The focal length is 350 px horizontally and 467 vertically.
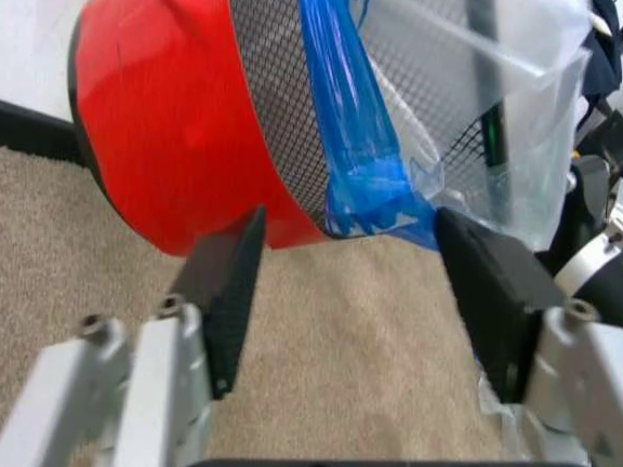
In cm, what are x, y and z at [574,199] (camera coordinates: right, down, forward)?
(16.1, -1.6, 20.7)

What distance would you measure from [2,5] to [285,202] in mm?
368

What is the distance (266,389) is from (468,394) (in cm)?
55.9

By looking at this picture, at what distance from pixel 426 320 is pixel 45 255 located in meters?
0.777

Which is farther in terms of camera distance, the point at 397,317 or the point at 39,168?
the point at 397,317

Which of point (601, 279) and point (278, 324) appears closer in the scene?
point (601, 279)

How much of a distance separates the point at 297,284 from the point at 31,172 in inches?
16.04

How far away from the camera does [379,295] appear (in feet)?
2.649

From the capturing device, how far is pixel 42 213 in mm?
426

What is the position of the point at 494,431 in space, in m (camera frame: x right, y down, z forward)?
(0.434, 0.352, 0.812)

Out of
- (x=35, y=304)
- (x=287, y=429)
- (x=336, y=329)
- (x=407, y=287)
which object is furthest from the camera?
(x=407, y=287)

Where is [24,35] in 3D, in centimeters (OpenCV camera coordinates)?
(-30.0, -15.6, 37.1)

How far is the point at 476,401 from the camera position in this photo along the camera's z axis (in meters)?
0.828

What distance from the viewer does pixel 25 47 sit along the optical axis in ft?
1.241

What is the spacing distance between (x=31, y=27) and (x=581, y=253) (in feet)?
1.679

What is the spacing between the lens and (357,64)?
0.397 feet

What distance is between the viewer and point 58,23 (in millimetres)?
375

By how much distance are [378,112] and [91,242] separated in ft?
1.464

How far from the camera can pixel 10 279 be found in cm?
37.6

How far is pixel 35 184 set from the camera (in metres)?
0.436

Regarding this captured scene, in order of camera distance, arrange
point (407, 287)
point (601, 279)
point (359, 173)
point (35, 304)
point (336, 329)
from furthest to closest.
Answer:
point (407, 287) → point (336, 329) → point (35, 304) → point (601, 279) → point (359, 173)

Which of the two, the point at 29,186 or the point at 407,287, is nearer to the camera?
the point at 29,186

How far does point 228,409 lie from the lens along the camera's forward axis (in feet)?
1.513
